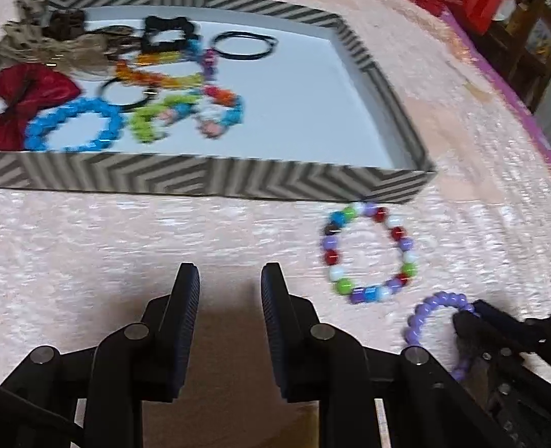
Find the depth of the zigzag-striped cardboard tray located at x=379, y=95. In centimetres, please. Digits only.
23.9
How far off is the point at x=211, y=127 from whoever took this picture (centimetres)? Digits only.
18.8
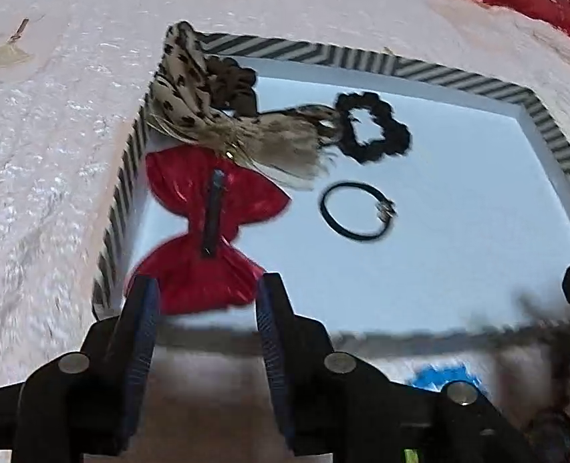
Find the depth of the striped tray located at x=350, y=60. In centimetres, please. Digits only.
30.1
How far off is the black scrunchie located at x=373, y=130 from whoever took this picture (centimetres)? Digits only.
29.0
